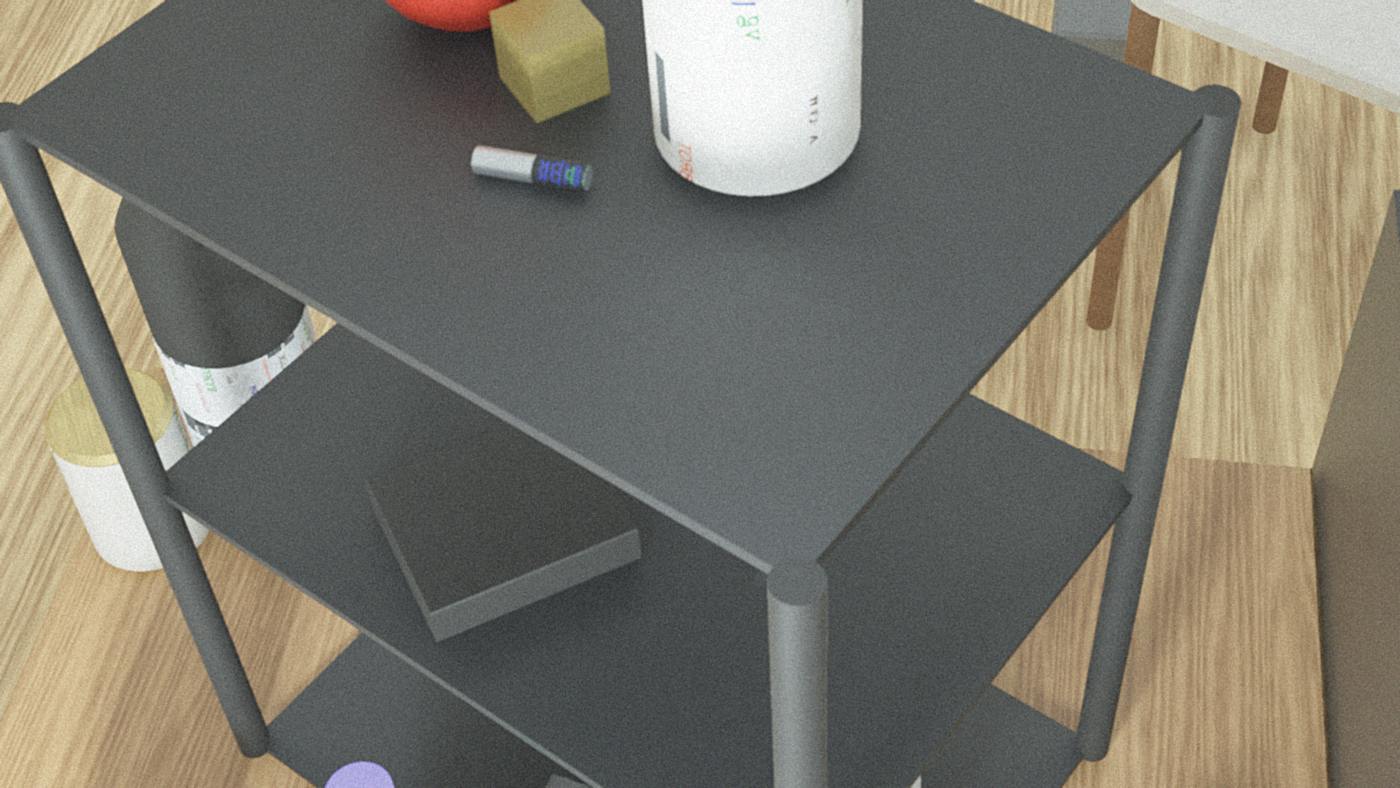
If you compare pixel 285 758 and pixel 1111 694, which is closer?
pixel 1111 694

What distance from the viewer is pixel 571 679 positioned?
2.886ft

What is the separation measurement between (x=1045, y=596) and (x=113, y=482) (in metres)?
0.554

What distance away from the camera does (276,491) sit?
95.6 centimetres

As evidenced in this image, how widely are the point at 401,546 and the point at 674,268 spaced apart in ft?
0.826

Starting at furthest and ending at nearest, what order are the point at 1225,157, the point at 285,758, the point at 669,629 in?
the point at 285,758 → the point at 669,629 → the point at 1225,157

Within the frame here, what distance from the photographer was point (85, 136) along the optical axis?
2.550 ft

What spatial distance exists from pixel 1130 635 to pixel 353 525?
0.393 m

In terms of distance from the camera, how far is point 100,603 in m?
1.211

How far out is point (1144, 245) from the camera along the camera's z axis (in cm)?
224.6

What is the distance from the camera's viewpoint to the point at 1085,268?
2.228 metres

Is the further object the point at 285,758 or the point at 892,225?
the point at 285,758

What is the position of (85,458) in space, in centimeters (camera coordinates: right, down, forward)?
(-34.8, 3.7, 114.3)

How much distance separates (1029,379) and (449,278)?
1474 mm

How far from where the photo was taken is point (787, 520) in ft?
2.102

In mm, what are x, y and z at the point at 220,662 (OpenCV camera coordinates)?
(-253, 141, 1063)

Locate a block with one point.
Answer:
(550,55)

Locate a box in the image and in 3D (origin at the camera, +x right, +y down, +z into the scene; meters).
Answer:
(498, 526), at (-0.091, 0.060, 0.909)

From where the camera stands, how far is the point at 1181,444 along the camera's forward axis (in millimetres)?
2059
